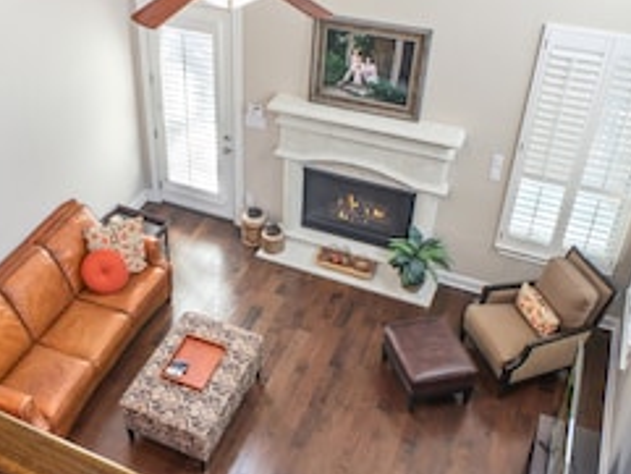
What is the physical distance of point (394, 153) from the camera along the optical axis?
21.4ft

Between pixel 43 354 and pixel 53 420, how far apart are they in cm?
60

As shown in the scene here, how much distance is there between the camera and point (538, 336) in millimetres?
6198

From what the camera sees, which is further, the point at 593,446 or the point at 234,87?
the point at 234,87

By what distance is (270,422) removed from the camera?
5.85 metres

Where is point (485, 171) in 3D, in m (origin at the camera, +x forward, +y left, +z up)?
(6.48, -1.31, 0.55)

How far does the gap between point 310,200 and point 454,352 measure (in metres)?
1.97

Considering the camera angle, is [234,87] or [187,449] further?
[234,87]

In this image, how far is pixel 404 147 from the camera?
6433 mm

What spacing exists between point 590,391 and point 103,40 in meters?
4.87

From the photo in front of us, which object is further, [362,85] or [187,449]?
[362,85]

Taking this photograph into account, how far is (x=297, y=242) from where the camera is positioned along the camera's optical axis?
24.3 feet

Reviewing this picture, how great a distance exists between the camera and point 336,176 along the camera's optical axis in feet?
22.8

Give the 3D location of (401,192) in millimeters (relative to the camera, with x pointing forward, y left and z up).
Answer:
(6806, -687, 402)

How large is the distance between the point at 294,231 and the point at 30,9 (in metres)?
3.19

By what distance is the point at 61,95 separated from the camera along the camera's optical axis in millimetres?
6100

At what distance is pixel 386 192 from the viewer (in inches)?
271

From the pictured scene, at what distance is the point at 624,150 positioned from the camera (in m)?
5.95

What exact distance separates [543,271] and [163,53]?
3.74m

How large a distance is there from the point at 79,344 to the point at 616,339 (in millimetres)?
4183

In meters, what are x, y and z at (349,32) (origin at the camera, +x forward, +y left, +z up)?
(6.15, -0.24, 1.64)
